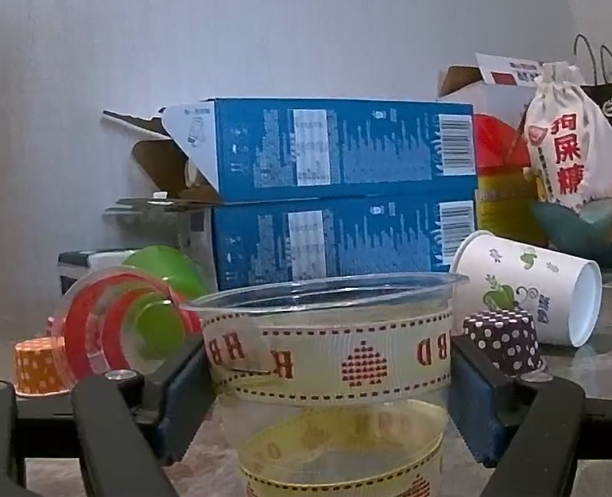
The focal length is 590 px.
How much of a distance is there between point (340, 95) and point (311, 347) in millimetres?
807

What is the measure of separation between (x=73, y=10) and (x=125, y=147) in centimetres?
20.8

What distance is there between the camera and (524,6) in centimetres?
103.2

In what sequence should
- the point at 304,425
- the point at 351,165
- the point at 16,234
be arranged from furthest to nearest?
the point at 16,234, the point at 351,165, the point at 304,425

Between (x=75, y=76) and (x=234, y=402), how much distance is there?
718 mm

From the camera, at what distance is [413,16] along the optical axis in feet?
3.057

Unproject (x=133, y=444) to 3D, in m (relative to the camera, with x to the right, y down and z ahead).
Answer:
(-0.025, 0.029, 0.081)

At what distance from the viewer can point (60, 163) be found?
2.390 ft

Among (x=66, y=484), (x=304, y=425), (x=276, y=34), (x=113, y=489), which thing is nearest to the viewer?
(x=113, y=489)

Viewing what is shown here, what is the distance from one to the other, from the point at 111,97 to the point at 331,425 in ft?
2.377

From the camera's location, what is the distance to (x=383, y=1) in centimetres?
90.9

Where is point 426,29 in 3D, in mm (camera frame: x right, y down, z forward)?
(204, -371, 944)

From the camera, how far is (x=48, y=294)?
72.5 cm

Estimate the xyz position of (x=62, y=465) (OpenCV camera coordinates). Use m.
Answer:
(-0.097, 0.087, 0.211)

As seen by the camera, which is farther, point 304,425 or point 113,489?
point 304,425

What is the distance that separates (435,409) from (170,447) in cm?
5.8

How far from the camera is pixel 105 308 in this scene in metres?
0.295

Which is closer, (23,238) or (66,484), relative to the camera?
(66,484)

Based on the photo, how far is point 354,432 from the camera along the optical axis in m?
0.122

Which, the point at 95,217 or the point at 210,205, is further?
the point at 95,217

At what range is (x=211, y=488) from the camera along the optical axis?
193 mm

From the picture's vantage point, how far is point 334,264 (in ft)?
1.948

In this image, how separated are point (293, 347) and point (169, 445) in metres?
0.033
